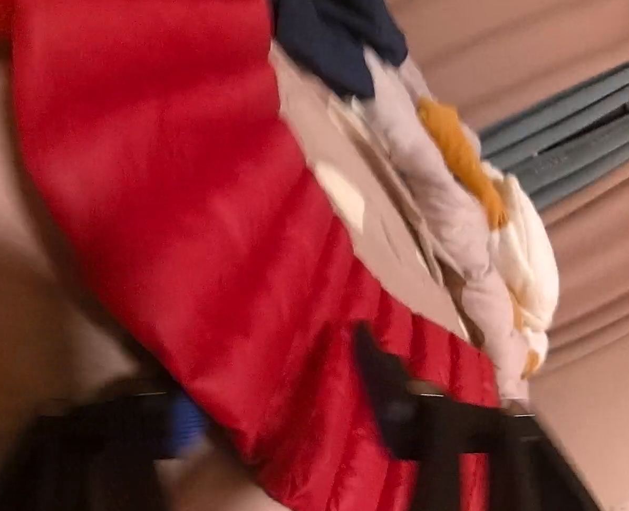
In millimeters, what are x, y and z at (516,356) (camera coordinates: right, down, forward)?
(373, 187, 491)

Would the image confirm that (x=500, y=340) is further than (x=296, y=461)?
Yes

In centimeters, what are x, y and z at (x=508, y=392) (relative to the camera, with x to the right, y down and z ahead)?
(37.0, 26.0, 49.4)

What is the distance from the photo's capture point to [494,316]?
43.1 centimetres

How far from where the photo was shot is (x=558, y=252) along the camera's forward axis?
1.048 meters

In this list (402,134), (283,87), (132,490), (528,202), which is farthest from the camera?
(528,202)

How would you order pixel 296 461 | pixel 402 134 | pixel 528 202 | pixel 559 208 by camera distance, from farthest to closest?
pixel 559 208, pixel 528 202, pixel 402 134, pixel 296 461

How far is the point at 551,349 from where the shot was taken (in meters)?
1.197

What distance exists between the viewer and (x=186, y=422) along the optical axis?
7.2cm

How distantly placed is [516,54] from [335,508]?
1.311 m

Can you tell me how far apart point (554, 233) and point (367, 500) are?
1.336 metres

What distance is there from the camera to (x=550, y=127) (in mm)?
888

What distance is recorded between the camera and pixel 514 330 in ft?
1.605

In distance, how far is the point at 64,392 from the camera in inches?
2.28

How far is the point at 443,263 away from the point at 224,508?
1.316ft

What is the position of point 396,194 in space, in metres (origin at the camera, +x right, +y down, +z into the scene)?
(0.096, -0.071, 0.367)

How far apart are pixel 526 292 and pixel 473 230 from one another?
1.013 feet

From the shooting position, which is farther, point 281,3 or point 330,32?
point 330,32

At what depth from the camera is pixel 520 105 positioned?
905 millimetres

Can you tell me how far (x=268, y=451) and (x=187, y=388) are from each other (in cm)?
3.8

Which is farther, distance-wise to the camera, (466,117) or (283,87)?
(466,117)

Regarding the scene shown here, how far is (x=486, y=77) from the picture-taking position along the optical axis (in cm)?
91.4

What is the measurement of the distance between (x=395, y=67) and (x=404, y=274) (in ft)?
1.312
